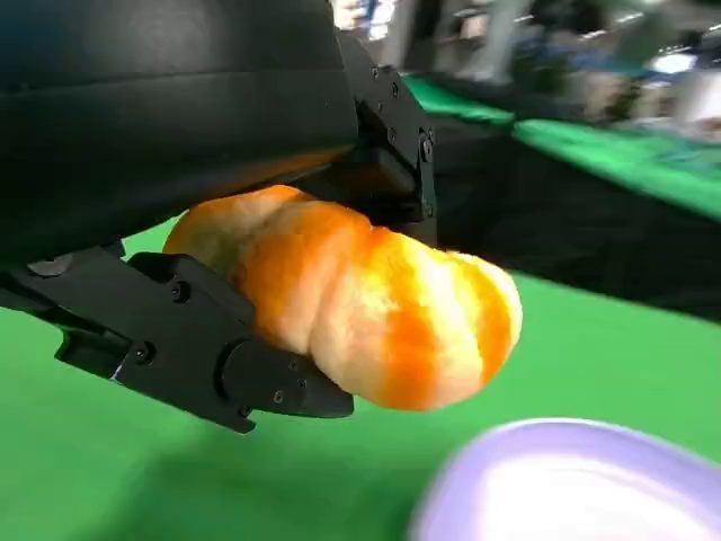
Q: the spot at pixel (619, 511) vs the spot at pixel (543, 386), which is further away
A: Comparing the spot at pixel (619, 511) with the spot at pixel (543, 386), the object at greater depth is the spot at pixel (543, 386).
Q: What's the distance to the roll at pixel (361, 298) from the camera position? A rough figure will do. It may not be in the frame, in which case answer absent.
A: The roll at pixel (361, 298) sits 4 inches from the camera.
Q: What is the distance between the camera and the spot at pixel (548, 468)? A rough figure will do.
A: The photo places the spot at pixel (548, 468) at a depth of 8 inches.
